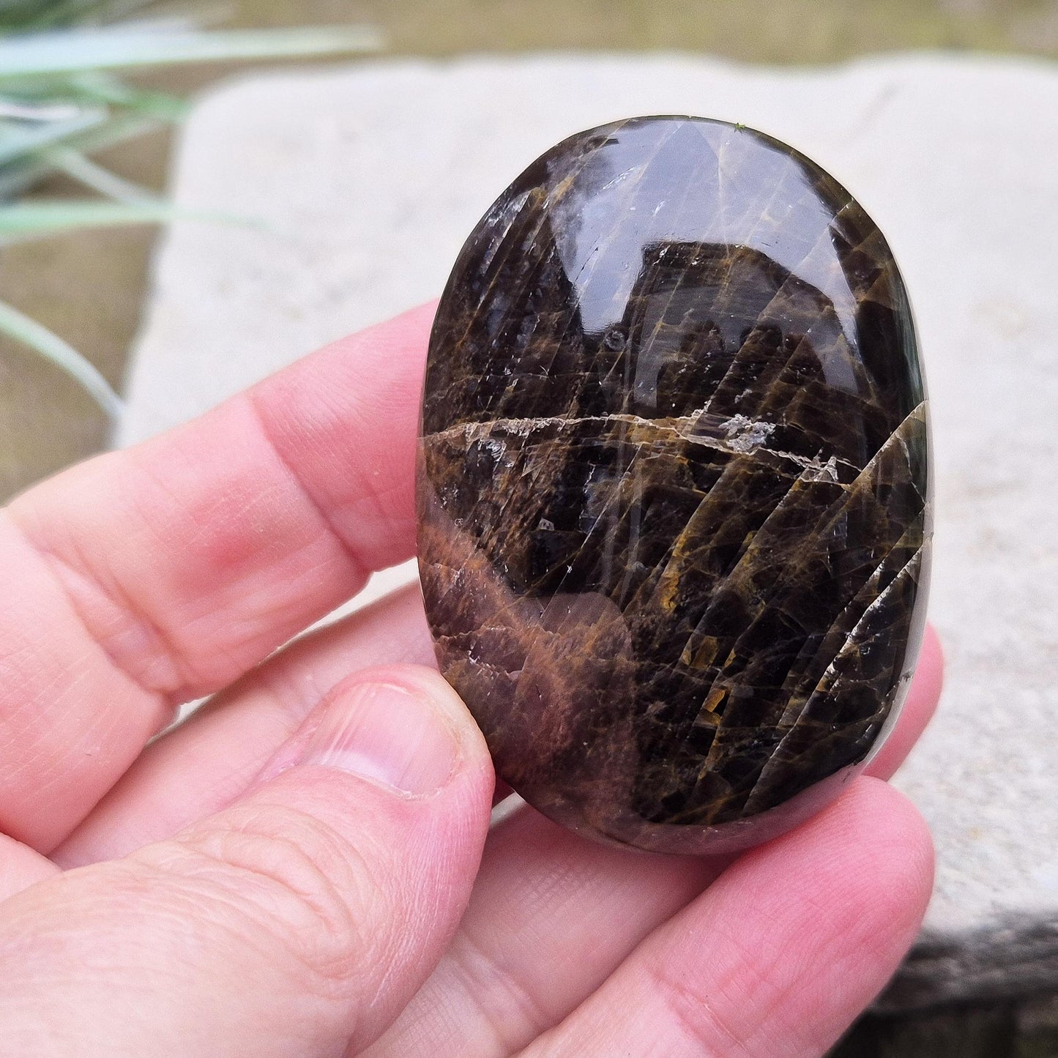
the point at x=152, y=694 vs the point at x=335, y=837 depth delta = 3.8 cm
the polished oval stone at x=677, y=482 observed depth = 14.4 cm
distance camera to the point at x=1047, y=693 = 18.3 cm
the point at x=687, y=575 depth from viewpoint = 14.4 cm
